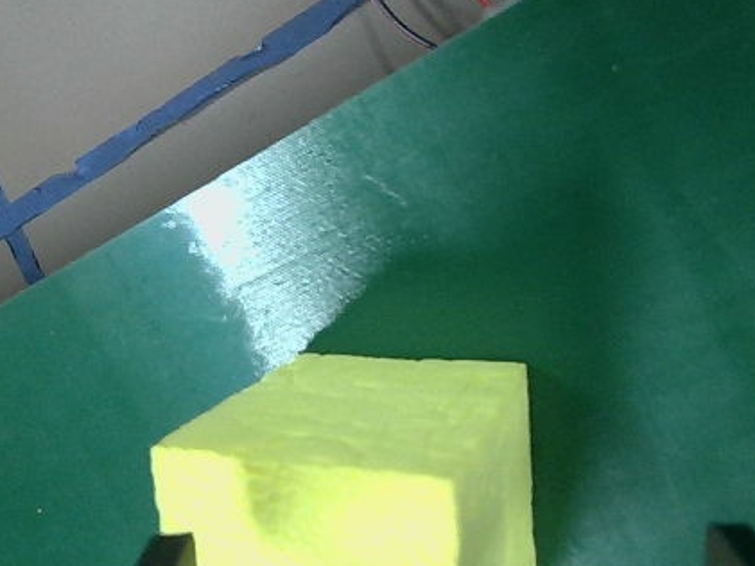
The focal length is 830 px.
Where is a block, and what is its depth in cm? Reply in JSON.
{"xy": [364, 518], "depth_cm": 14.4}
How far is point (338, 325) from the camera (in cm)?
20.3
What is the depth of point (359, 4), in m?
0.26
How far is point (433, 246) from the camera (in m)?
0.19
